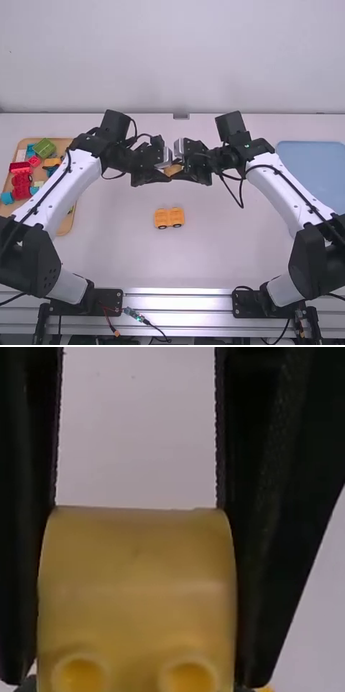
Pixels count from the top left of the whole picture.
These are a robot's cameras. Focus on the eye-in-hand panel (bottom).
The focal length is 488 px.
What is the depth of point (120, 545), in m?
0.08
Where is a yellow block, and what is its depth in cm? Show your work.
Pixel: (137, 647)
Opposite edges: (37, 654), (234, 658)
Size in pixels = √((234 − 37)² + (658 − 654)²) = 197 px
True size ≈ 3.2 cm
Distance from the camera = focal length × true size ÷ size in pixels = 488 × 3.2 ÷ 197 = 7.9 cm
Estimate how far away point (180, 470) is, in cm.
38.0
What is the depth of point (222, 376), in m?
0.10
